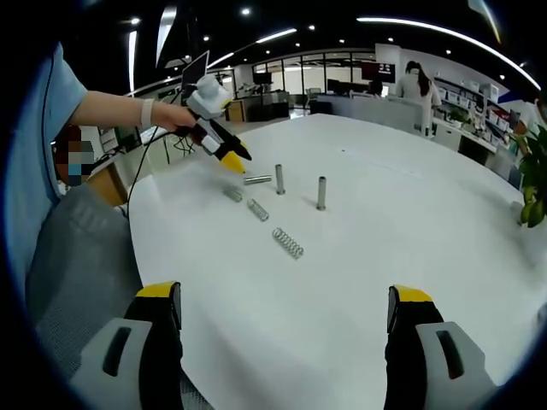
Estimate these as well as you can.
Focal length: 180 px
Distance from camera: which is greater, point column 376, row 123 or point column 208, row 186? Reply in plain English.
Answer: Given point column 376, row 123 and point column 208, row 186, the farther one from the lens is point column 376, row 123.
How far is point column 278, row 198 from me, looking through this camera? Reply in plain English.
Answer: In camera coordinates, point column 278, row 198 has a depth of 33.9 centimetres.
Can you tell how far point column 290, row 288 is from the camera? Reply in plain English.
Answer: Point column 290, row 288 sits 19.5 centimetres from the camera.
